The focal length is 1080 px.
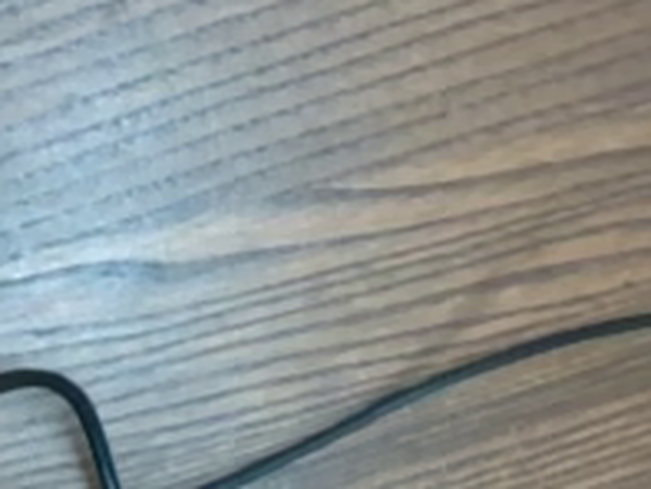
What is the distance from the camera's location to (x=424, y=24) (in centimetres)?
32.7

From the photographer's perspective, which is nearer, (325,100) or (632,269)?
(325,100)

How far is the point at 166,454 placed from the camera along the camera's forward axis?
0.942 feet

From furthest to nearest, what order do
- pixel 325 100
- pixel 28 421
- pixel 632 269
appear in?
pixel 632 269 → pixel 325 100 → pixel 28 421

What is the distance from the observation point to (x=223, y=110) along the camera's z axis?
0.30 meters

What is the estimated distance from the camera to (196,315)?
29.3 centimetres

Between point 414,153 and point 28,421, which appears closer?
point 28,421

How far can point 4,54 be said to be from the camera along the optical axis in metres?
0.28

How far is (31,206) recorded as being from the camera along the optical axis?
0.28 meters

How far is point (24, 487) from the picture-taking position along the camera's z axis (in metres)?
0.27

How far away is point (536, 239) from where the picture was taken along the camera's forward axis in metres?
0.34

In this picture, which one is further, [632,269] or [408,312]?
[632,269]

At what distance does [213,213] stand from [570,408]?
0.417 ft

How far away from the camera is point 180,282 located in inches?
11.52

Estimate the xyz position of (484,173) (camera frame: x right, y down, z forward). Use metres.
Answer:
(0.046, -0.020, 0.330)

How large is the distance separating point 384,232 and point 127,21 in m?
0.09

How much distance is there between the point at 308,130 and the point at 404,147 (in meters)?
0.03

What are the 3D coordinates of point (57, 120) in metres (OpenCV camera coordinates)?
(-0.071, -0.032, 0.284)

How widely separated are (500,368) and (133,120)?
0.429 ft

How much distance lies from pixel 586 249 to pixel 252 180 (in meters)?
0.11

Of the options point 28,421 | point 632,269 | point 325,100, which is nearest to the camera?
point 28,421

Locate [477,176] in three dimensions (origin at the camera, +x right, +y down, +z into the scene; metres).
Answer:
(0.044, -0.019, 0.329)

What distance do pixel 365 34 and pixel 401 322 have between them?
83 millimetres
